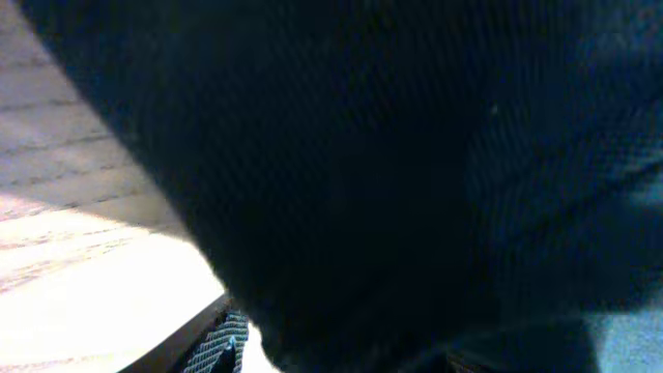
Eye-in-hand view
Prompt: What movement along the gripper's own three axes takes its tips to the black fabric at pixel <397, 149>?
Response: 1.4 cm right, 4.8 cm up and 0.3 cm back

